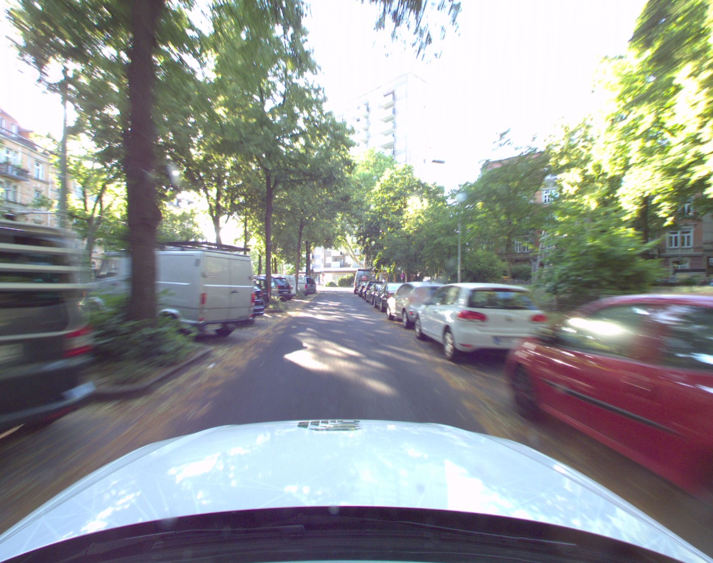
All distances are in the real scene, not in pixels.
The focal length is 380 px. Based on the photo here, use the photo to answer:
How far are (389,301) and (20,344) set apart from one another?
39.5 ft

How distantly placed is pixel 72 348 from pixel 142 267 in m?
2.71

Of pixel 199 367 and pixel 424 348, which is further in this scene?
pixel 424 348

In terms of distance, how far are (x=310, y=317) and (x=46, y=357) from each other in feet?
38.8

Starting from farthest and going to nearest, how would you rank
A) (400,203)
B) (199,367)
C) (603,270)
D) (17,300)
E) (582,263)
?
(400,203)
(582,263)
(603,270)
(199,367)
(17,300)

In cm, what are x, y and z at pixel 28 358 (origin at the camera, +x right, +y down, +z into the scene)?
(-269, 62, 288)

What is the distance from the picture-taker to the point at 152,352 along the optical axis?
5.73m

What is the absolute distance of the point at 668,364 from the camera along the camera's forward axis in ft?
8.93

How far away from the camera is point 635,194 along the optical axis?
957 inches

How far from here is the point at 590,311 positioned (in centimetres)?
369

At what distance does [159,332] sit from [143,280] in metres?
1.02

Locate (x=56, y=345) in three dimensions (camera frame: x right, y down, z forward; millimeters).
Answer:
(-2548, 534, 2995)

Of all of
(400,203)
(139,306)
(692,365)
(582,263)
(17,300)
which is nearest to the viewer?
(692,365)

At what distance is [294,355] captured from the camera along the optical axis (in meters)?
7.38

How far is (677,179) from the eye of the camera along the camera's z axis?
67.8 feet

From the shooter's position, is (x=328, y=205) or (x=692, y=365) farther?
(x=328, y=205)

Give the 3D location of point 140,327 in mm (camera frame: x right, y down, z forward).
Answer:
(-3477, 723, 5776)

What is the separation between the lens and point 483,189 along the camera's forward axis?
1383 cm

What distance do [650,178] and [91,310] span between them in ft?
86.6

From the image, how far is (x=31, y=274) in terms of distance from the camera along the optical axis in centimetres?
286

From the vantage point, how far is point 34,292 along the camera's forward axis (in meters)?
3.02

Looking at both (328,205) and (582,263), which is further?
(328,205)

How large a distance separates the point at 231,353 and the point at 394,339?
4.00 meters
